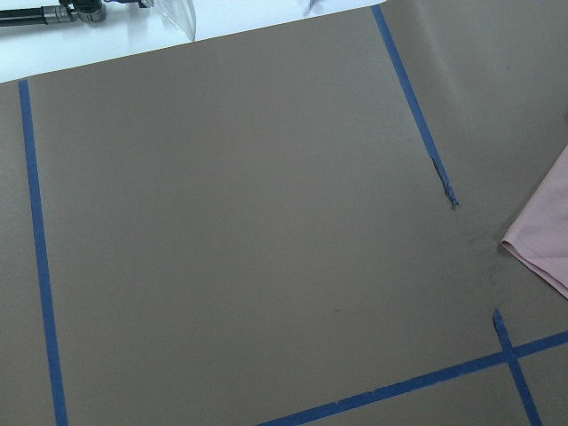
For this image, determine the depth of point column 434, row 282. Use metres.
0.398 m
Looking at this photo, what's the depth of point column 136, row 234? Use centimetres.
40.3 cm
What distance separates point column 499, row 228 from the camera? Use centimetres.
41.4 cm
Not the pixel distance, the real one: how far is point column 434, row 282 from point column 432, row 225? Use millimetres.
56 mm
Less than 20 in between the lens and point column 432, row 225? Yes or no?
yes
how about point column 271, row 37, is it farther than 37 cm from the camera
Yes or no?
yes
